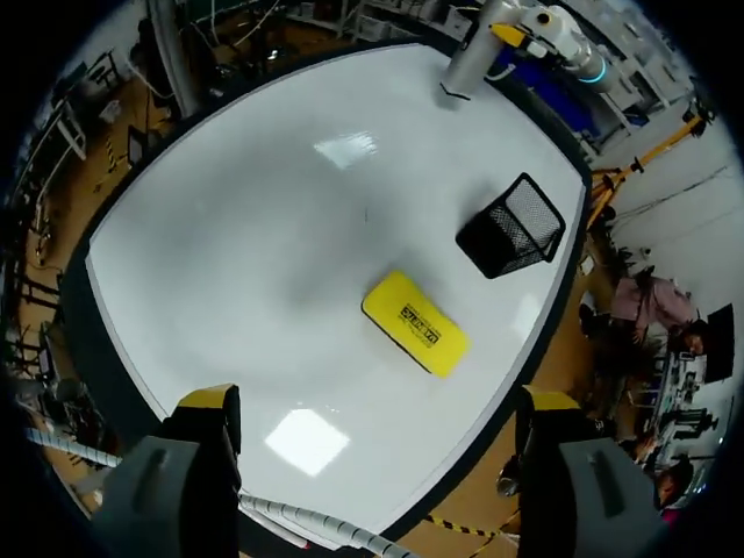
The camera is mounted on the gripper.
Let's figure out how wide the eraser near (415, 324) is. Answer in centimeters. Leave out the unit.
Answer:
5.1
how far the eraser near (415, 324) from the holder near (510, 227)
Answer in centimeters. Leave out the unit.
Answer:
13.1
